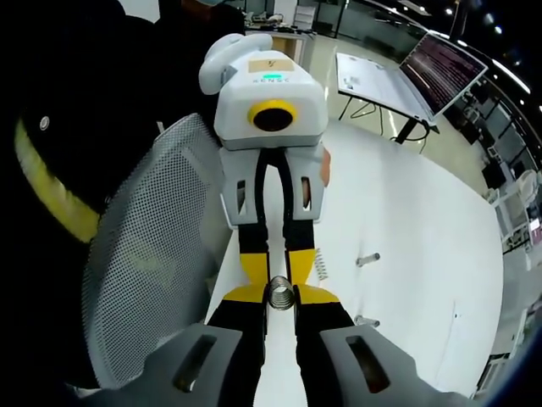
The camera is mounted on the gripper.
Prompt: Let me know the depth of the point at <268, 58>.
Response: 8.1 centimetres

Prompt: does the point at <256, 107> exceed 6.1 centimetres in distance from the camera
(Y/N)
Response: Y

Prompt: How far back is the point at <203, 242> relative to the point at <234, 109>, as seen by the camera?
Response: 17.6 centimetres

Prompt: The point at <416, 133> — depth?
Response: 187.1 centimetres

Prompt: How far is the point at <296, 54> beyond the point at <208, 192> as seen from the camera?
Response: 119.6 centimetres

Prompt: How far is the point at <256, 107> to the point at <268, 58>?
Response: 3.8 centimetres

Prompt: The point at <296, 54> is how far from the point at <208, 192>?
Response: 208.0 centimetres

